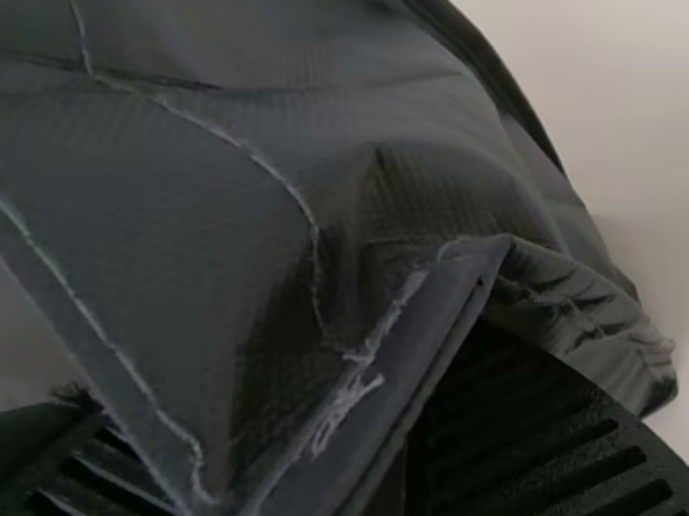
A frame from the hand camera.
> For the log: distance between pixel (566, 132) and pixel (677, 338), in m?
My estimate is 0.141 meters.
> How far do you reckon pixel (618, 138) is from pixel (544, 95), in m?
I get 0.056 meters.
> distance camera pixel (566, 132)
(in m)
Approximately 0.467 meters.
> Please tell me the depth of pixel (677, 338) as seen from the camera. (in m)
It's about 0.394 meters away.
